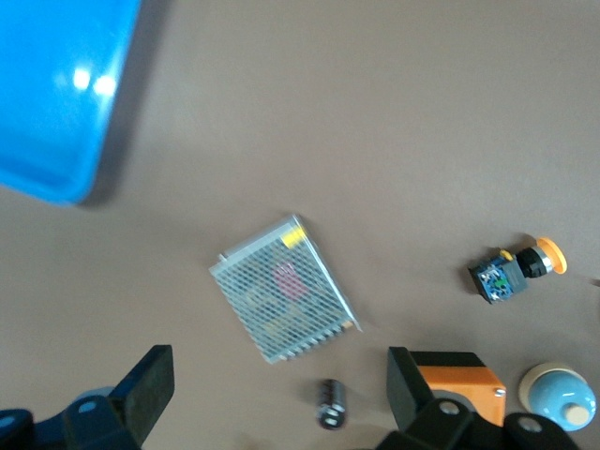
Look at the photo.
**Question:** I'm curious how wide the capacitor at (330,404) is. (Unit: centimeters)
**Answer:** 2.8 cm

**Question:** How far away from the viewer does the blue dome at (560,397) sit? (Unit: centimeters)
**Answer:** 34.9 cm

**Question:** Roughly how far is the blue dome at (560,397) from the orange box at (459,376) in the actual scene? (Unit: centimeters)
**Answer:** 10.8 cm

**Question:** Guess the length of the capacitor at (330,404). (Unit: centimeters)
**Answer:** 5.1 cm

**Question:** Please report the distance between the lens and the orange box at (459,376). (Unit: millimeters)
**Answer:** 335 mm

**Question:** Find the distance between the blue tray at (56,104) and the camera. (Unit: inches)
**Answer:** 14.7 in

